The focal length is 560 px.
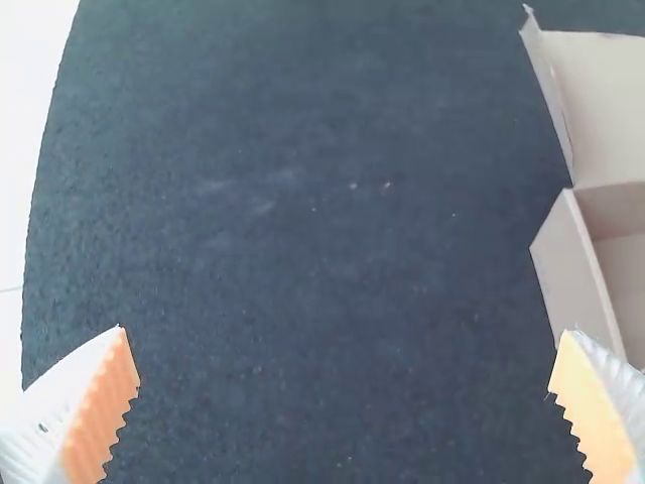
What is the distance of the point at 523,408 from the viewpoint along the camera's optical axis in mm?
351

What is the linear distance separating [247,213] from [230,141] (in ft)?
0.236

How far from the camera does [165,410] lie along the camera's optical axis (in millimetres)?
352

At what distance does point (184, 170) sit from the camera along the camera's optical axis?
0.434 meters

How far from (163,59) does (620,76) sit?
16.34 inches

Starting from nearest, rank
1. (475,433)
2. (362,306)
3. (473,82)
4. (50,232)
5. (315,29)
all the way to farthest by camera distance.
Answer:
(475,433) → (362,306) → (50,232) → (473,82) → (315,29)

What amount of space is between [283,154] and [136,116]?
0.494 ft

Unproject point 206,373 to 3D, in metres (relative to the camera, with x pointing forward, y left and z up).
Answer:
(0.364, 0.097, -0.083)

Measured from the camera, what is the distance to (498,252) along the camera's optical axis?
400mm

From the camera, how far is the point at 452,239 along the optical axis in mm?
405

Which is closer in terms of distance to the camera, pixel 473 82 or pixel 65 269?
pixel 65 269

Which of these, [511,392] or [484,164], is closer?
[511,392]

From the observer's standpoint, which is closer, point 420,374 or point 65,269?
point 420,374

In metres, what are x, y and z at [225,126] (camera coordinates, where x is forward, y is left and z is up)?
(0.453, 0.104, 0.106)

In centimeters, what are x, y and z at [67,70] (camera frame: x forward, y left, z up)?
(49.8, 30.4, 19.7)

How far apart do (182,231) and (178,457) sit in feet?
0.562

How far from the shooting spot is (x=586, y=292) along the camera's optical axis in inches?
12.16

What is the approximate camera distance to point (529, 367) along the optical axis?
363 mm

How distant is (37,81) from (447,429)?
1.752ft

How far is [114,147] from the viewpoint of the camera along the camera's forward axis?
44.7 cm

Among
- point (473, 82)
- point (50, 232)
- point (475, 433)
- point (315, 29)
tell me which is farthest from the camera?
point (315, 29)

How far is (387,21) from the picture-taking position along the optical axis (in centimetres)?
50.9

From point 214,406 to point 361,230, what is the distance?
16.6cm
